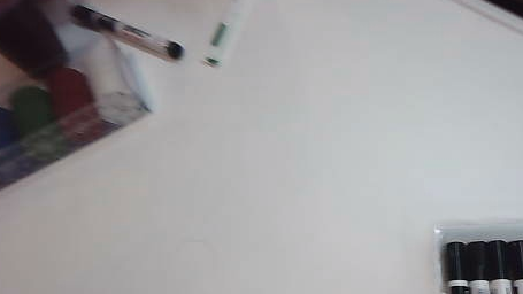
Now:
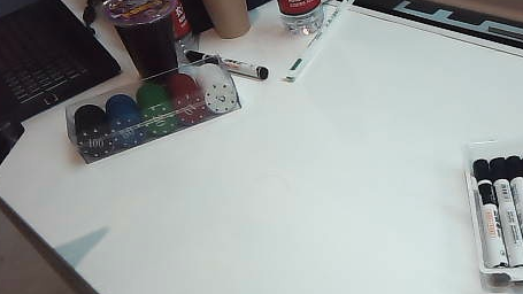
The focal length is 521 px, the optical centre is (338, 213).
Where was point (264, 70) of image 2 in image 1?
[177, 48]
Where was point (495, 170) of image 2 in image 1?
[473, 263]
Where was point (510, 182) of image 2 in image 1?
[491, 284]
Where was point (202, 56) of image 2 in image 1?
[94, 18]
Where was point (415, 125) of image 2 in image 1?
[375, 161]
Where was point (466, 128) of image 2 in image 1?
[440, 169]
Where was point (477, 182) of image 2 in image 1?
[449, 281]
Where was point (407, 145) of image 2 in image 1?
[364, 196]
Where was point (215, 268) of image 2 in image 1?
out of view
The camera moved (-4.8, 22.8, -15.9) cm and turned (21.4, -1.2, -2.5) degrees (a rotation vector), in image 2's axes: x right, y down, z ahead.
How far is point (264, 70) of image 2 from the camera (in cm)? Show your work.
Match in image 1: (177, 48)
Lens distortion: small
Corrected for the turn = (177, 48) rotated by (-21.4, 1.2, 2.5) degrees = (199, 242)
Shift in y = 242 - 70 = 172 px
Pixels from centre = 242 - 213 = 29 px
Depth = (focal length * move down - pixels from centre * move ahead) / shift = (521 * 22.8 - 29 * (-15.9)) / 172 = (11878.8 - (-461.1)) / 172 = 12339.9 / 172 = 71.7 cm
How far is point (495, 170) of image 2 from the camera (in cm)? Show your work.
Match in image 1: (473, 263)
Lens distortion: small
Corrected for the turn = (473, 263) rotated by (-21.4, 1.2, 2.5) degrees = (494, 485)
Shift in y = 485 - 170 = 315 px
Pixels from centre = 485 - 213 = 272 px
Depth = (focal length * move down - pixels from centre * move ahead) / shift = (521 * 22.8 - 272 * (-15.9)) / 315 = (11878.8 - (-4324.8)) / 315 = 16203.6 / 315 = 51.4 cm
